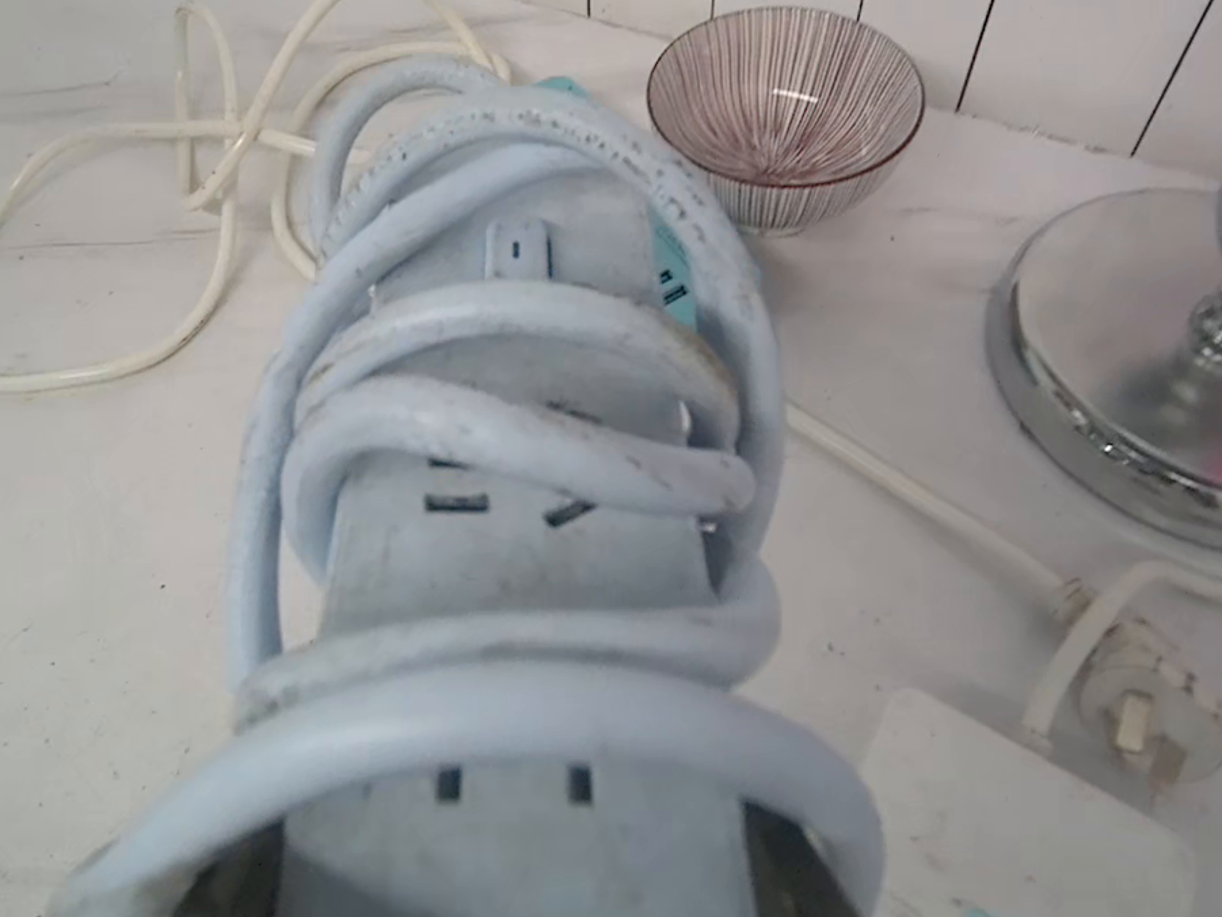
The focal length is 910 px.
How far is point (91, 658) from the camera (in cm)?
33.1
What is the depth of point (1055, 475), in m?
0.333
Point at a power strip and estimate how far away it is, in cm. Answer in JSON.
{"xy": [1035, 908], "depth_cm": 23.4}
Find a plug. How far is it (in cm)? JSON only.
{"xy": [1144, 704], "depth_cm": 26.3}
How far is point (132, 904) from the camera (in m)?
0.080
